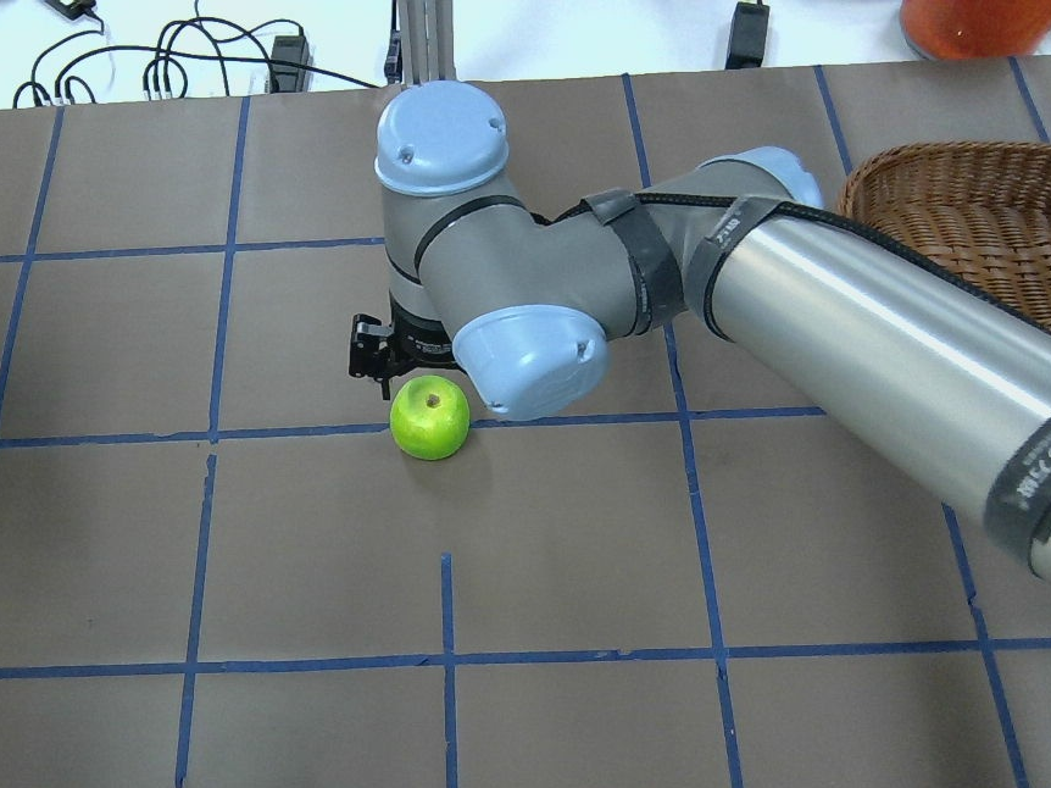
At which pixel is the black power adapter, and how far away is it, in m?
(294, 49), 1.197 m
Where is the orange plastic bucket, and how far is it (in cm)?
(936, 29), 111.8 cm
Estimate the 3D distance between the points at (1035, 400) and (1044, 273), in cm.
75.6
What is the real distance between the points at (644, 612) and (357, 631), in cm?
26.9
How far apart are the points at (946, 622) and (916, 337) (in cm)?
54.9
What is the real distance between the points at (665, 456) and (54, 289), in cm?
71.0
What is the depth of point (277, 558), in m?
0.83
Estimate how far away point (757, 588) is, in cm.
79.7
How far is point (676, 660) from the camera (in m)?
0.77
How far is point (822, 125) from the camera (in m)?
1.02
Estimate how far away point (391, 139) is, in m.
0.47
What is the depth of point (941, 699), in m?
0.75
